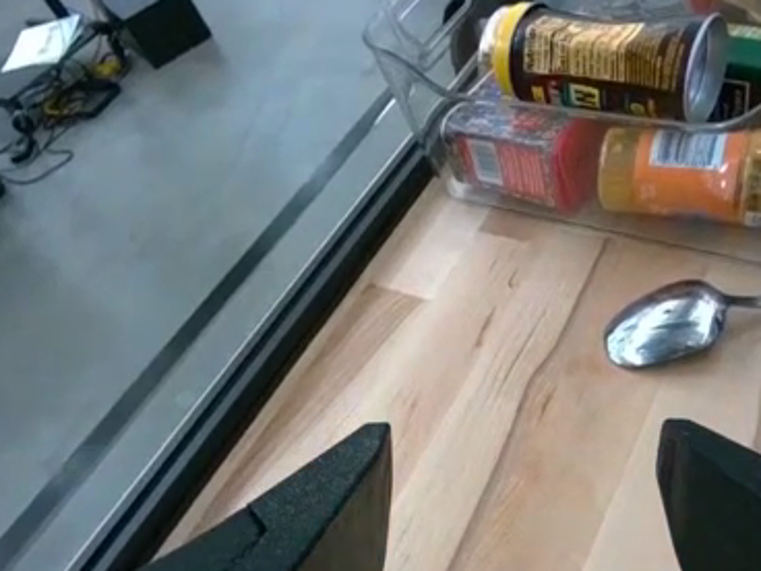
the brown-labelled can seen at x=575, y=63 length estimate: 12 cm
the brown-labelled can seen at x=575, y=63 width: 4 cm
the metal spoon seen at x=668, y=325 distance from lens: 31 cm
